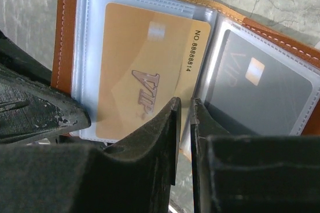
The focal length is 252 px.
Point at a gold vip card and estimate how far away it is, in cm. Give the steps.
Pixel: (136, 68)
Edges: (100, 71), (196, 79)
Size in the image = sqrt((196 - 100)^2 + (79 - 71)^2) = 96 px
Physical size ≈ 5.4 cm
Depth = focal length * physical size / size in the image = 252 * 5.4 / 96 = 14.2 cm
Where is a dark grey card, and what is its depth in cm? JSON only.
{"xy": [261, 85], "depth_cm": 11.7}
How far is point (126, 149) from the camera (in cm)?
7.4
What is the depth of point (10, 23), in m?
0.411
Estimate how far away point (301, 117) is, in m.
0.107
